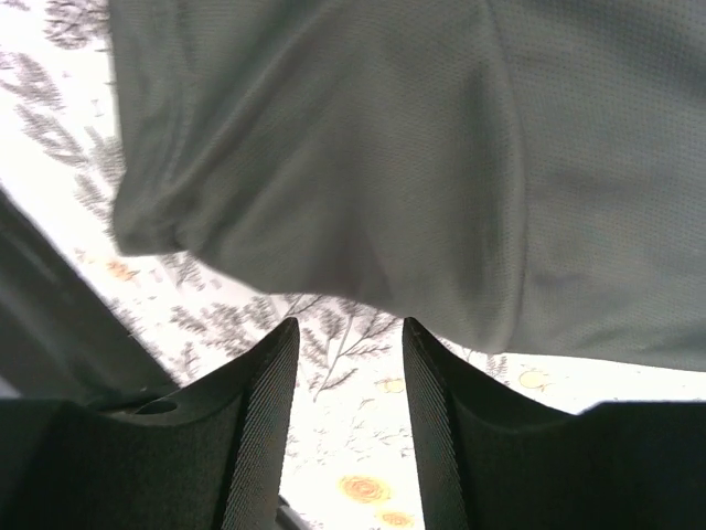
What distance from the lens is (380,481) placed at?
0.262 m

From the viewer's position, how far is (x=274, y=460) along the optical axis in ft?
0.337

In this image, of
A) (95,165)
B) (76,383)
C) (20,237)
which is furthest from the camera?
(76,383)

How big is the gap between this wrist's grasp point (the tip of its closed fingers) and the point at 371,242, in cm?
3.0

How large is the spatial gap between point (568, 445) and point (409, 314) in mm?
133

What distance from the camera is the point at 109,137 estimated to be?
5.74 inches

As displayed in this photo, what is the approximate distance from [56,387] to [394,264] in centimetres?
22.8

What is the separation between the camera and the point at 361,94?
0.123 meters

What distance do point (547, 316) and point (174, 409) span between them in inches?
5.37

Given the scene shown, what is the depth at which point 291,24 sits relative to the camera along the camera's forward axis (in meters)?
0.115

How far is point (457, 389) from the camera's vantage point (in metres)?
0.085

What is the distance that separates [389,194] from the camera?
14.2 centimetres

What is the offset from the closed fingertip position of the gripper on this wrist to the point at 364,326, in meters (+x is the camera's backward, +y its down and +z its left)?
(-0.032, 0.004, -0.006)

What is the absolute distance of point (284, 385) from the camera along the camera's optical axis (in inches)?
4.51

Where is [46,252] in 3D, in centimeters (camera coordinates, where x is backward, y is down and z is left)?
(-18.6, -0.8, 13.3)

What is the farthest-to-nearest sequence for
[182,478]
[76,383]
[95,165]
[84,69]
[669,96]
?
1. [76,383]
2. [95,165]
3. [84,69]
4. [669,96]
5. [182,478]

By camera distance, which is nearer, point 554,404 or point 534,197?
point 534,197

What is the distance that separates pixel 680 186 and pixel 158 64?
6.18 inches

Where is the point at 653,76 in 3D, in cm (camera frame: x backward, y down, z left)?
(-10.8, -4.9, -7.6)

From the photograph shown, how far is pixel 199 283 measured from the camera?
0.182 meters

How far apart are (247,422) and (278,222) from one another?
9.0 cm

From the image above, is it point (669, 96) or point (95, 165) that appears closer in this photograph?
point (669, 96)

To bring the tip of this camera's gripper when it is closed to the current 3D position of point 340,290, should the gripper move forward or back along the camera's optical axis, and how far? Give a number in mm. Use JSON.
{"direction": "forward", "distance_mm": 22}

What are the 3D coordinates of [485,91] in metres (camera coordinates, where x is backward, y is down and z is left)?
(-0.117, -0.049, -0.036)

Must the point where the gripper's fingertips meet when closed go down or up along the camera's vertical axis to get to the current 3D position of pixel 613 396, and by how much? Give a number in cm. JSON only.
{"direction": "down", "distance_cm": 3.5}

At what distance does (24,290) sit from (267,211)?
5.52 inches

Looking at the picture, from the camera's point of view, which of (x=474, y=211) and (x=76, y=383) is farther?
(x=76, y=383)
